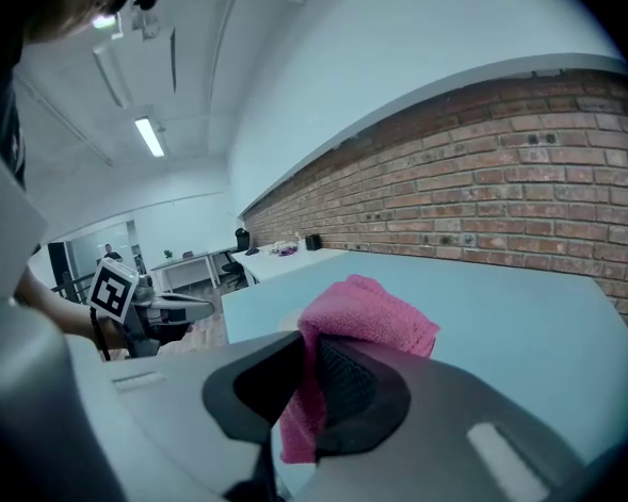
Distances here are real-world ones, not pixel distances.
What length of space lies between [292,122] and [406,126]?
2.327 feet

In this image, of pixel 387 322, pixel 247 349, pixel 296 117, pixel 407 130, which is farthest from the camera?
pixel 296 117

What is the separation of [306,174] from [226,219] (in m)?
2.82

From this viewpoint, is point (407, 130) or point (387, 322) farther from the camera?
point (407, 130)

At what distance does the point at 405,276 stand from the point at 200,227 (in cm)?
373.6

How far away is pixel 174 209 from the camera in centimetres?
270.8

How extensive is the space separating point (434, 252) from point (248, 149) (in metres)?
2.04

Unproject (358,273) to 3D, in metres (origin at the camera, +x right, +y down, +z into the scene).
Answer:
(0.173, 0.086, 0.610)

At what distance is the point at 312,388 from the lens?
98mm

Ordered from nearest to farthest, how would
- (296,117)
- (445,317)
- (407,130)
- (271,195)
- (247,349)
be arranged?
(247,349) < (445,317) < (407,130) < (296,117) < (271,195)

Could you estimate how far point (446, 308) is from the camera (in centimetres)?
29.5

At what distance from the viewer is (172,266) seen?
8.299ft

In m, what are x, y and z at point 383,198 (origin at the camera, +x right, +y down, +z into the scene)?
(0.322, -0.244, 0.705)

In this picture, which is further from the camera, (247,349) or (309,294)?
(309,294)

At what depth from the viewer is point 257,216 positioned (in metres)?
2.38

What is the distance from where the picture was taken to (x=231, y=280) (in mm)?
2858

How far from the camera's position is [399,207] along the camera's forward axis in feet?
2.14

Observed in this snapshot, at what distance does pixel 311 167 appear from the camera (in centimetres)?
105.7

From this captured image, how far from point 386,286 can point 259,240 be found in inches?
96.73

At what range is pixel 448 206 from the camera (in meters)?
0.48

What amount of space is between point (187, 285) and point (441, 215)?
409.3cm

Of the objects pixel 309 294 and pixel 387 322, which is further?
pixel 309 294

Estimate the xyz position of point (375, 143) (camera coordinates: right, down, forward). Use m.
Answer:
(0.282, -0.493, 0.639)
